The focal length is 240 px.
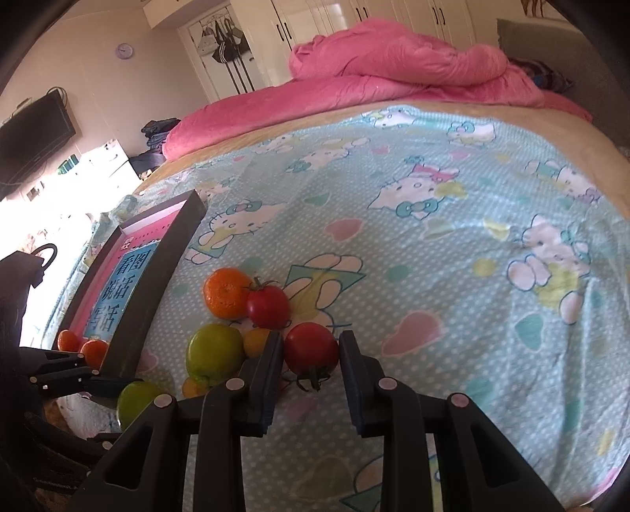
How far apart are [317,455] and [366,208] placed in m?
0.204

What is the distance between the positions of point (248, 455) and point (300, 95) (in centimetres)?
76.9

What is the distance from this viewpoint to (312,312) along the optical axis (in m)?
0.165

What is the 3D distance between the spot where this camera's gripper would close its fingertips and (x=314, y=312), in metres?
0.037

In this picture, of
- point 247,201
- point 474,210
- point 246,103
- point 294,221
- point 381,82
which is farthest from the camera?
point 246,103

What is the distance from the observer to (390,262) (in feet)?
0.558

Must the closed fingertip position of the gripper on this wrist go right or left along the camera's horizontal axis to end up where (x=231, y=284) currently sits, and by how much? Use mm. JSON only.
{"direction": "left", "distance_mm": 60}

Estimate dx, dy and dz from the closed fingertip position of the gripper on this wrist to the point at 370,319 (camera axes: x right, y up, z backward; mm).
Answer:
(35, 9, -18)

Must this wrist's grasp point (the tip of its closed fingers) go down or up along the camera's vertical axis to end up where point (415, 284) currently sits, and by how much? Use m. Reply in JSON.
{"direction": "up", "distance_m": 0.031}

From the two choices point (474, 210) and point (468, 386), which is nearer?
point (468, 386)

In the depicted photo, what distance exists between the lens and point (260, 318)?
0.158m

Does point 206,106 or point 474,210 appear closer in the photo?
point 474,210

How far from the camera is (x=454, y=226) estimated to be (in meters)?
0.173

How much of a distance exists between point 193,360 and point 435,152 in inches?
13.59

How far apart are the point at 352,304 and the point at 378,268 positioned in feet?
0.113

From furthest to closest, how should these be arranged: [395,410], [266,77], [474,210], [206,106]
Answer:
[266,77]
[206,106]
[474,210]
[395,410]

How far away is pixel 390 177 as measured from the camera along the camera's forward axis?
0.799 feet

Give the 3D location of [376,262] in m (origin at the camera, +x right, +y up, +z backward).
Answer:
(0.047, 0.010, -0.175)

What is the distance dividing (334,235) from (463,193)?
5.47 inches

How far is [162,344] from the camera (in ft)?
0.597

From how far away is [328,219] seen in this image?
0.223 meters

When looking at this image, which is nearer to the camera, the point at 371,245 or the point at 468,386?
the point at 468,386

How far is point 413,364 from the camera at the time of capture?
11.5 centimetres

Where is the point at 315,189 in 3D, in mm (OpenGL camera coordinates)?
(4, 99, -266)

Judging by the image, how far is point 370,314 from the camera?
14.9 cm

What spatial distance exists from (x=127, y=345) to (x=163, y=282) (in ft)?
0.279

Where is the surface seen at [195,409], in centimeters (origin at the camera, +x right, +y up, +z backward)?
(-4.0, -4.6, -6.7)
